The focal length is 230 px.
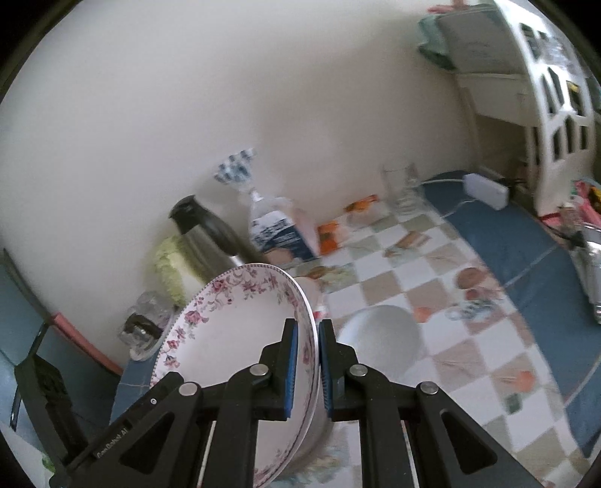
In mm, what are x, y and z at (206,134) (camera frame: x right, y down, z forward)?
(-238, -313, 455)

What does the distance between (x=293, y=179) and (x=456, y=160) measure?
1.508ft

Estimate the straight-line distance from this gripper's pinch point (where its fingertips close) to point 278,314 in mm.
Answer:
39

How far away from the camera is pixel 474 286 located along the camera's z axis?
0.288 m

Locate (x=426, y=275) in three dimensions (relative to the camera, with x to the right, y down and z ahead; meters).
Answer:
(0.207, 0.019, 0.354)

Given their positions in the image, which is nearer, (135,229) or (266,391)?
(266,391)

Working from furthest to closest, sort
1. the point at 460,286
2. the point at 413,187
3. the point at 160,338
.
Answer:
1. the point at 160,338
2. the point at 413,187
3. the point at 460,286

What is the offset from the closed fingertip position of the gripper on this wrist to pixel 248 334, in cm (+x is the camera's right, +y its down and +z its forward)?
(-4.6, 2.0, 4.6)

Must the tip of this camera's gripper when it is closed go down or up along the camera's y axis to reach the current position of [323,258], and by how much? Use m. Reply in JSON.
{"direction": "up", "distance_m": 0.050}

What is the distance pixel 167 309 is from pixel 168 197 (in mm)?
386

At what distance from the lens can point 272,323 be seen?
6.45 inches

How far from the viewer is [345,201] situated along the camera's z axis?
0.578 m

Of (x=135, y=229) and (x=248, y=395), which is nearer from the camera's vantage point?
(x=248, y=395)

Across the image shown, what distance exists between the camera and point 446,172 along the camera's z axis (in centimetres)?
52.1

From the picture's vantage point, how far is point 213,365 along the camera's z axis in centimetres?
17.9

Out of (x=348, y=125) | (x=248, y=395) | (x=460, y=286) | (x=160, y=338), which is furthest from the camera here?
(x=160, y=338)

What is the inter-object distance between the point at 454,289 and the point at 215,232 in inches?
17.99

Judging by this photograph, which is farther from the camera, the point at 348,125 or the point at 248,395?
the point at 348,125

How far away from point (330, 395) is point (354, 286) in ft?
1.185

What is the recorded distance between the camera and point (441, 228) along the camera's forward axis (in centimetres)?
40.9

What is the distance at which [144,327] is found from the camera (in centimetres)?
57.1

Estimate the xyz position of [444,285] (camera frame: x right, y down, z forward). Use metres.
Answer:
(0.225, 0.033, 0.322)

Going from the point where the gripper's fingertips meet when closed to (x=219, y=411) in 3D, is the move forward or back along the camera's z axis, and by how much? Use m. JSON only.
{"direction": "back", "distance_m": 0.075}

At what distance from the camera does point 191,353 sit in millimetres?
192

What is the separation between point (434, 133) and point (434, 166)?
9.3 cm

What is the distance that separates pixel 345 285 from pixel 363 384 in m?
0.366

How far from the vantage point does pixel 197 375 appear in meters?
0.179
